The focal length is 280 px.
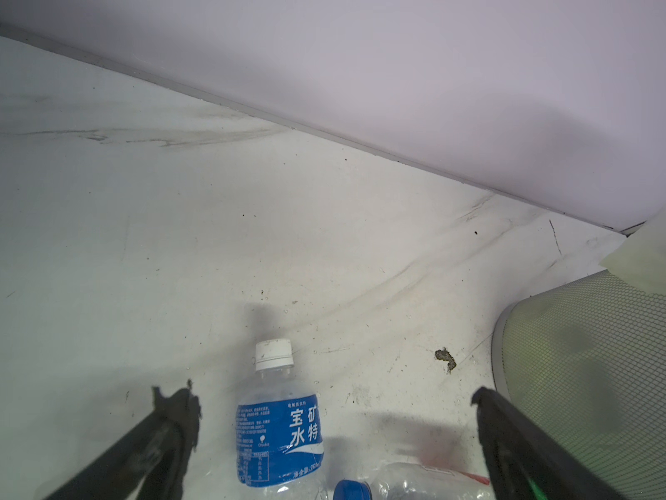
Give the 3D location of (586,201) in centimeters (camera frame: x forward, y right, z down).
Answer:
(56.5, 52.6, -9.4)

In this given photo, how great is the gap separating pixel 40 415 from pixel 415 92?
1.548 feet

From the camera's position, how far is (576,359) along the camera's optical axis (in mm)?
287

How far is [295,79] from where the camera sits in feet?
1.187

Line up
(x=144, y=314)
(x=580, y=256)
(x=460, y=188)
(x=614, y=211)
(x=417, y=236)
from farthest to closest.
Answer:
(x=614, y=211), (x=580, y=256), (x=460, y=188), (x=417, y=236), (x=144, y=314)

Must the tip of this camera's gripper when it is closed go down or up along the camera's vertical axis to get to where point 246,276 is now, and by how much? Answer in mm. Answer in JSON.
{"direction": "up", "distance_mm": 24}

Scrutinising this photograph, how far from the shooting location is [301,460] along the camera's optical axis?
0.198 meters

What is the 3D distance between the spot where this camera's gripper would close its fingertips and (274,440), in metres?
0.131

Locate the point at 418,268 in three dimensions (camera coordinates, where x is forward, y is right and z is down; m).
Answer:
(0.373, 0.114, 0.023)

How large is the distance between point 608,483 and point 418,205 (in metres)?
0.342

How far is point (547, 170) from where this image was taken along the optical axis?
492 mm

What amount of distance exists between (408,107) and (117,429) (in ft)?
1.477

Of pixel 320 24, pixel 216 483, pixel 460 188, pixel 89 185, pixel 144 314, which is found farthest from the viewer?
pixel 460 188

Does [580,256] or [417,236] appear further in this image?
[580,256]

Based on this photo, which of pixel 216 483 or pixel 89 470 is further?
pixel 216 483

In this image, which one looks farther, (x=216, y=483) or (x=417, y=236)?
(x=417, y=236)

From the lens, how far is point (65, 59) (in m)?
0.306

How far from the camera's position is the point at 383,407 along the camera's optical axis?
29.1 cm

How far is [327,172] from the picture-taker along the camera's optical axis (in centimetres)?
37.7

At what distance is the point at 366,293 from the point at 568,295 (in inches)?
9.32

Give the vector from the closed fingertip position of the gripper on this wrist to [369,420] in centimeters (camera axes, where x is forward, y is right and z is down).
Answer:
(18.5, 3.4, 10.9)

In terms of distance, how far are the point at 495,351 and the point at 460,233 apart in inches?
6.42

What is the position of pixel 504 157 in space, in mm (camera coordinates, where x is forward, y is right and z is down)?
(469, 293, -148)

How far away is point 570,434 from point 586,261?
382mm

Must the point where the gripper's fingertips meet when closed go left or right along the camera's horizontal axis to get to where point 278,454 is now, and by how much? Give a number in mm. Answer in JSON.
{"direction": "left", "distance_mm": 39}

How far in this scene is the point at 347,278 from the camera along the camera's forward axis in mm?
329

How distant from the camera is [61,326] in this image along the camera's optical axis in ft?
0.739
